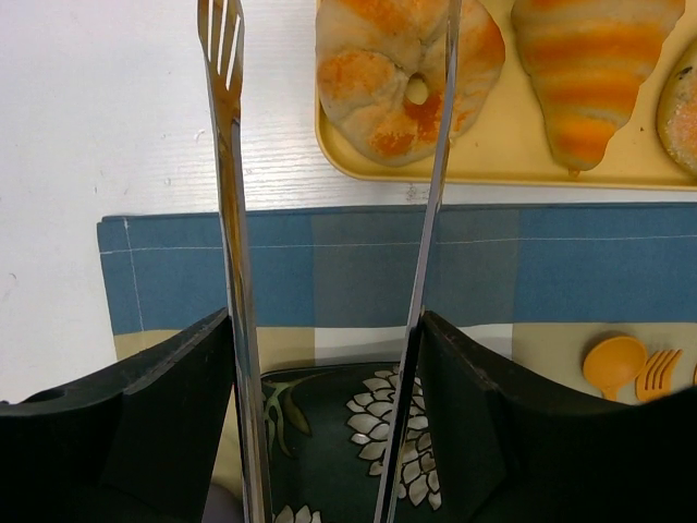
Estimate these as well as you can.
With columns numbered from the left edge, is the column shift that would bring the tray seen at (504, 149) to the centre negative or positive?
Negative.
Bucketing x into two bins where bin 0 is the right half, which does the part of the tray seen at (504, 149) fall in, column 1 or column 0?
Column 0.
